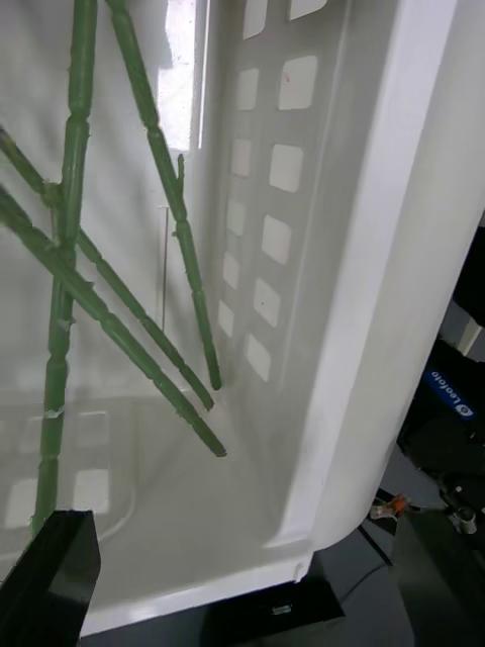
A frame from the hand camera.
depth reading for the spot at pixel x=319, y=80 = 4.5 inches.
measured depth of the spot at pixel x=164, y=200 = 7.4 inches.
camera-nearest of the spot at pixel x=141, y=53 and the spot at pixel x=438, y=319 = The spot at pixel x=141, y=53.
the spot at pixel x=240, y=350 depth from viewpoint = 7.2 inches.
